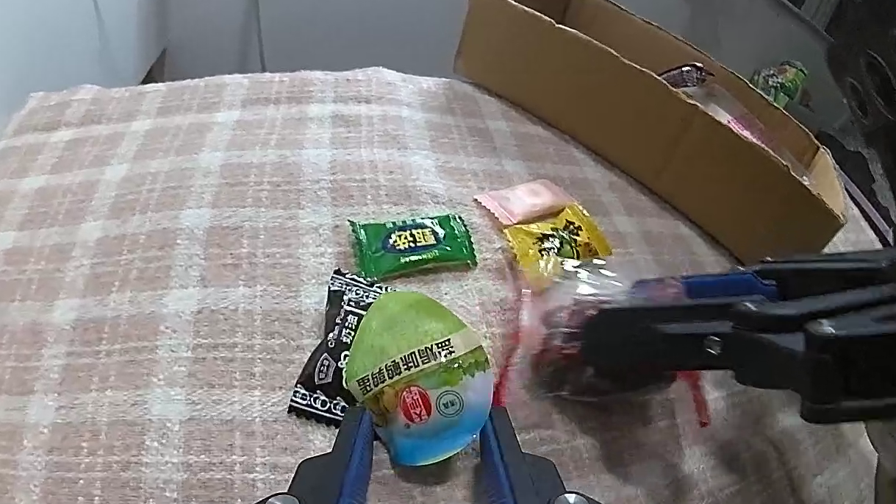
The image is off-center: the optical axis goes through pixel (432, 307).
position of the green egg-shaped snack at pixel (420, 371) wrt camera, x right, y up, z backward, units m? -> -0.002, -0.018, -0.117
